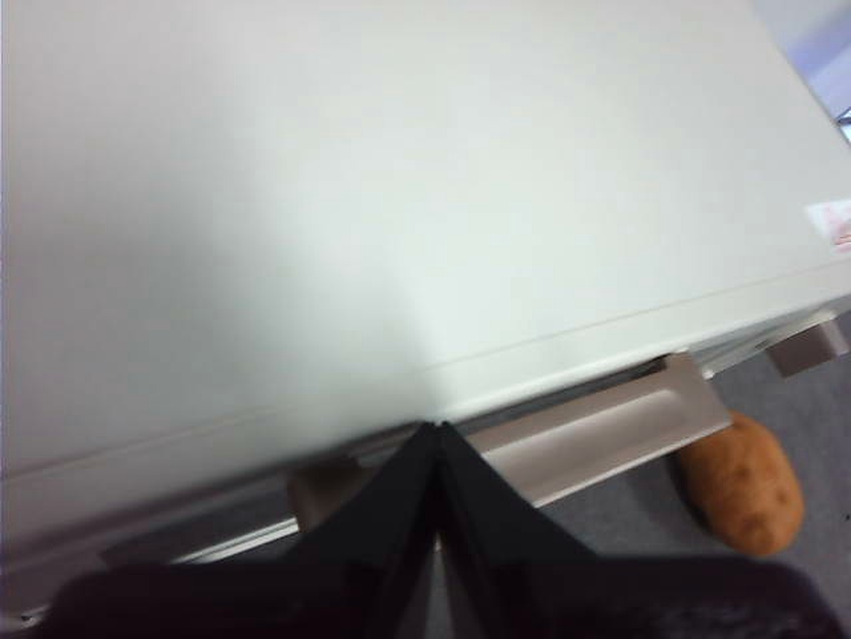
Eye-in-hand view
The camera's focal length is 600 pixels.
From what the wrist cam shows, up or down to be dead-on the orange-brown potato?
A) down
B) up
A) down

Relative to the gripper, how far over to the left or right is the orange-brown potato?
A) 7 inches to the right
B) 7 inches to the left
A) 7 inches to the right

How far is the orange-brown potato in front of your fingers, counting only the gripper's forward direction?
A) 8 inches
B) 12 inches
A) 8 inches

